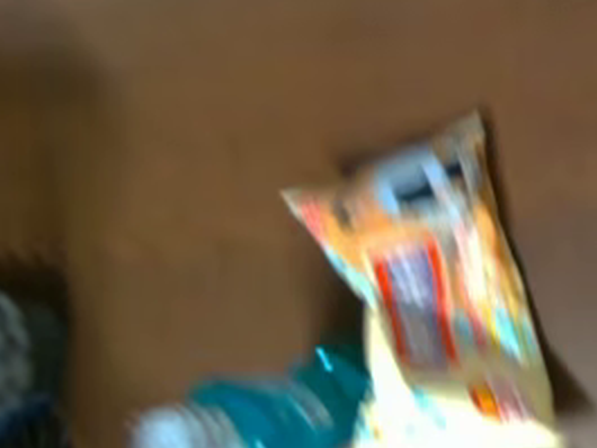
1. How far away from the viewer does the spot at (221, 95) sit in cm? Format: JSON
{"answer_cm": 60.2}
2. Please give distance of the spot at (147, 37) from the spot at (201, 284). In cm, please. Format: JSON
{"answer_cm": 22.6}
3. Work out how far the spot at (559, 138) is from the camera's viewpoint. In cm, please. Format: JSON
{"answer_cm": 44.1}
